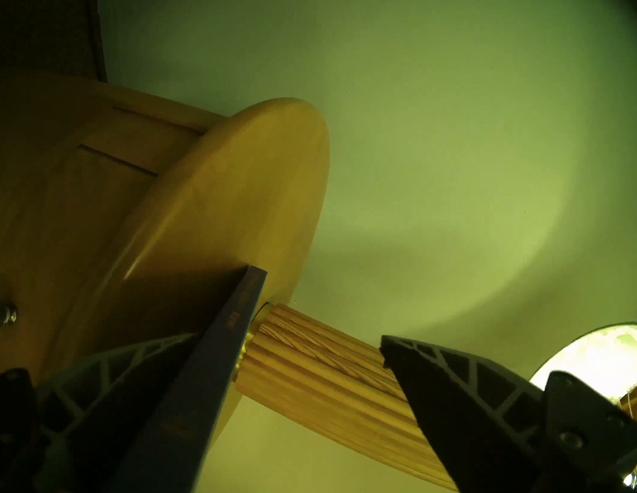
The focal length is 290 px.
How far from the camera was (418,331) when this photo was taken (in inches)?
29.71

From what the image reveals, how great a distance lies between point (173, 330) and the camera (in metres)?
0.151

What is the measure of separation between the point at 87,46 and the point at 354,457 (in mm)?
1467

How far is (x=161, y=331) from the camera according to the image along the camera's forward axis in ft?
0.453

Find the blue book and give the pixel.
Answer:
(200,380)

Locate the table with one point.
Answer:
[242, 173]

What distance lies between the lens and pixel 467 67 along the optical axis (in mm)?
387

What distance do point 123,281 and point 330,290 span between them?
0.693m

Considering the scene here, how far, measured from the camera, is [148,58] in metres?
0.541

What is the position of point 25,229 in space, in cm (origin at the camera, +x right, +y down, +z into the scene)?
(-16.2, -1.1, 12.8)

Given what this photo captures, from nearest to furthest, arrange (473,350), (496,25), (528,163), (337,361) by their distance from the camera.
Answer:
1. (337,361)
2. (496,25)
3. (528,163)
4. (473,350)

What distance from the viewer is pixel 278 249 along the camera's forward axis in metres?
0.301

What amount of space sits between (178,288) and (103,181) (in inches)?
2.91

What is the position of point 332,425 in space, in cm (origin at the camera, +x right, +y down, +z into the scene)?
(1.7, 18.6, 28.7)

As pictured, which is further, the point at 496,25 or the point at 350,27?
the point at 350,27

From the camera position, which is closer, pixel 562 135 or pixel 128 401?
pixel 128 401

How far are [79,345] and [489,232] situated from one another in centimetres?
59.0

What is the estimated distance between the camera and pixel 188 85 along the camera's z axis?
1.807ft

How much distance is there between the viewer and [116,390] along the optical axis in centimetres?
6.5
